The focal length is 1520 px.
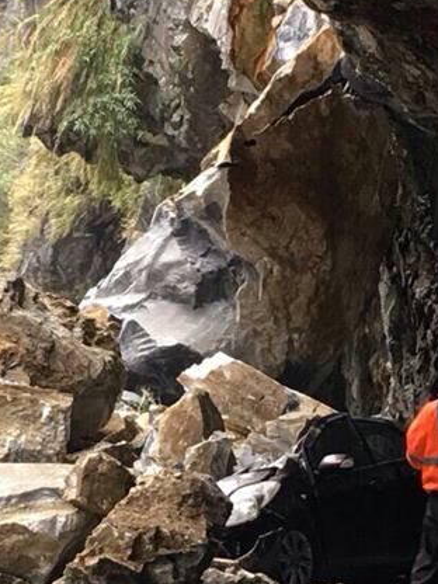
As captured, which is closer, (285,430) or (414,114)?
(285,430)

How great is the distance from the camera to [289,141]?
2007 centimetres

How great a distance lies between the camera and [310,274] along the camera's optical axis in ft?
68.8

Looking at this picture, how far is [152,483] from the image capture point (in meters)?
9.47

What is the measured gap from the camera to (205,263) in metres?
22.7

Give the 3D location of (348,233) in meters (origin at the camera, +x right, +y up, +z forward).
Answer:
(1.76, 0.79, 20.91)

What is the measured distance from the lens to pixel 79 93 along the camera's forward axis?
22.9 m

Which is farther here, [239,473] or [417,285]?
[417,285]

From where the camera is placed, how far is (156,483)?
31.1 ft

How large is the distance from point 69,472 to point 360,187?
11144 mm

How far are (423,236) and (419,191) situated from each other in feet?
1.89

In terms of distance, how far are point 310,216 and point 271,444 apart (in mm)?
9019

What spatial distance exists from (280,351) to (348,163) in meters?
2.81

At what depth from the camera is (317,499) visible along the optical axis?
436 inches

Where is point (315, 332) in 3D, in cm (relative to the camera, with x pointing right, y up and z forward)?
(133, -56, 2129)

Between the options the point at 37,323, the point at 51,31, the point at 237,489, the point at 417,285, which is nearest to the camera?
the point at 237,489

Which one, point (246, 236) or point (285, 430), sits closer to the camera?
point (285, 430)

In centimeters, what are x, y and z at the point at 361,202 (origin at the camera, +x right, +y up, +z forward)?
(191, 119, 2068)

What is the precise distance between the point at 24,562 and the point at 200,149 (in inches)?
578

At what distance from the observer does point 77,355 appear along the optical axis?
14.3m

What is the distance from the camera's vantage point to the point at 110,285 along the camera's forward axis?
2342cm

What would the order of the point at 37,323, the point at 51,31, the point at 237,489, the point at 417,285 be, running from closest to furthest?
1. the point at 237,489
2. the point at 37,323
3. the point at 417,285
4. the point at 51,31

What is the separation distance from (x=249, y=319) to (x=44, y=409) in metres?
8.99
